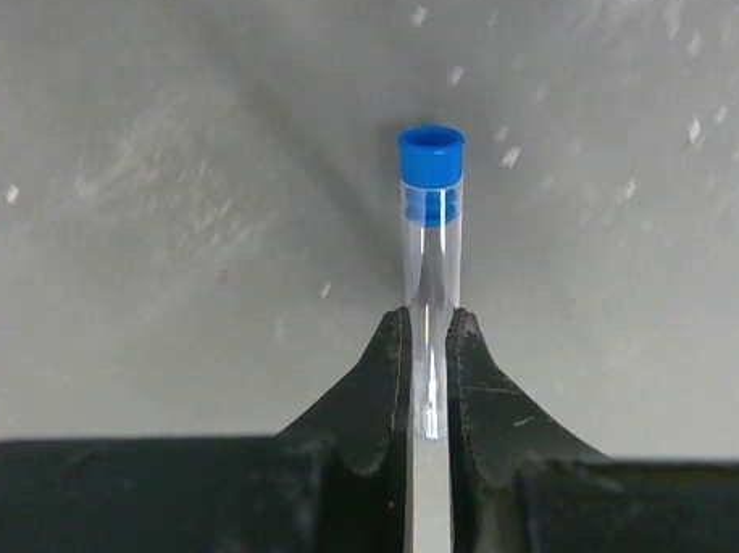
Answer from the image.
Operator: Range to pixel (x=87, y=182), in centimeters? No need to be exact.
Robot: 15
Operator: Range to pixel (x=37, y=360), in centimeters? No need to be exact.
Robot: 17
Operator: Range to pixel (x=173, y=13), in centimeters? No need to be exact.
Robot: 13
